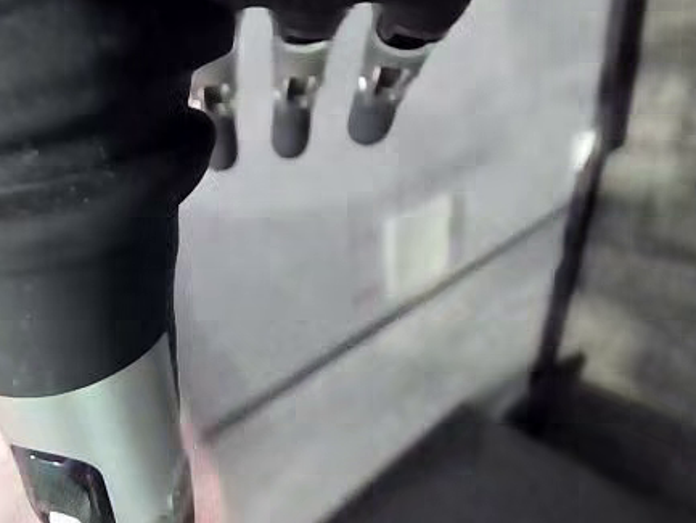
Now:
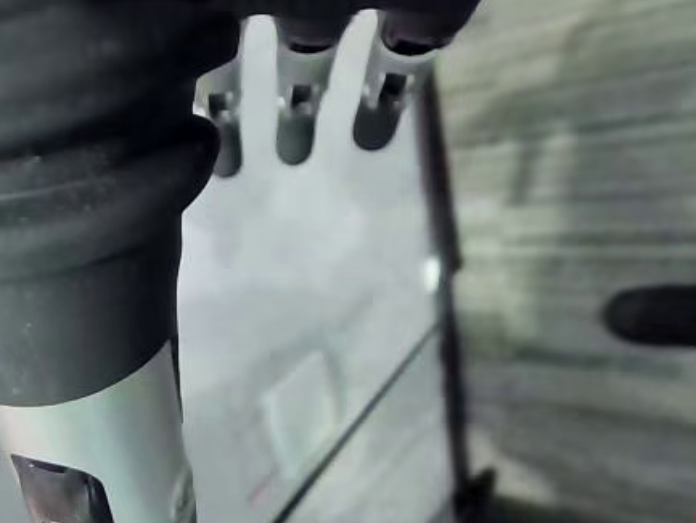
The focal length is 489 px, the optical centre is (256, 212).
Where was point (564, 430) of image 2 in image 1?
[682, 332]
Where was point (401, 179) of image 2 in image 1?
[576, 29]
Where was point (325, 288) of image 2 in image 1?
[467, 132]
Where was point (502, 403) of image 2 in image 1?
[619, 293]
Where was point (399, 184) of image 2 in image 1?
[573, 36]
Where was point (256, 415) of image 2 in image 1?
[376, 234]
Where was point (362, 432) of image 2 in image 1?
[467, 281]
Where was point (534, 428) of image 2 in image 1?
[647, 324]
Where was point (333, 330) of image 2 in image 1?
[464, 177]
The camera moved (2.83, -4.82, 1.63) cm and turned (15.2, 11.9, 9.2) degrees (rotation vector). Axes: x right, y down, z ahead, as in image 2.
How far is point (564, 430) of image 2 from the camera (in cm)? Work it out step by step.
In image 1: (682, 332)
Lens distortion: small
Corrected for the turn = (682, 332) rotated by (-15.2, -11.9, -9.2) degrees = (575, 392)
Shift in y = 392 − 430 = -38 px
Pixels from centre = 392 − 212 = 180 px
Depth = (focal length × move down − pixels from centre × move ahead) / shift = (489 × (-4.82) − 180 × 1.63) / (-38) = (-2356.98 − 293.4) / (-38) = -2650.38 / (-38) = 69.7 cm
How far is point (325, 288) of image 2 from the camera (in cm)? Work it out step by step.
In image 1: (467, 132)
Lens distortion: small
Corrected for the turn = (467, 132) rotated by (-15.2, -11.9, -9.2) degrees = (349, 241)
Shift in y = 241 − 288 = -47 px
Pixels from centre = 241 − 212 = 29 px
Depth = (focal length × move down − pixels from centre × move ahead) / shift = (489 × (-4.82) − 29 × 1.63) / (-47) = (-2356.98 − 47.27) / (-47) = -2404.25 / (-47) = 51.2 cm
